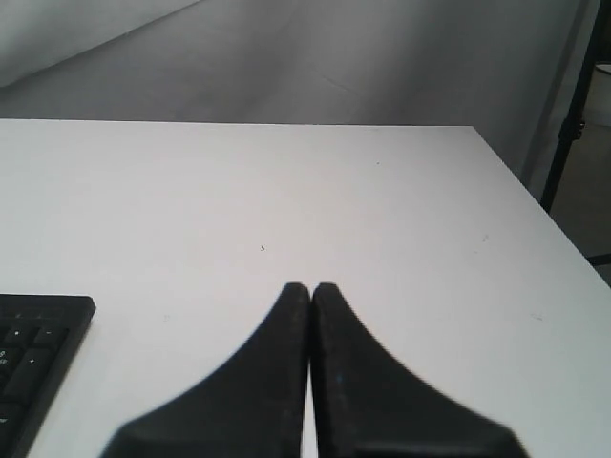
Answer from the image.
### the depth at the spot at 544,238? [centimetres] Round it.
46

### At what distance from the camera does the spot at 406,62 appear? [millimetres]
878

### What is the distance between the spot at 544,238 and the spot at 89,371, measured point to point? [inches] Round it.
16

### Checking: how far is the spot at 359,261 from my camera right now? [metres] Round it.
0.42

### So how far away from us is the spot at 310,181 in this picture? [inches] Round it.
21

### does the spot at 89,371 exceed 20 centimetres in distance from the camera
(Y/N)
Y

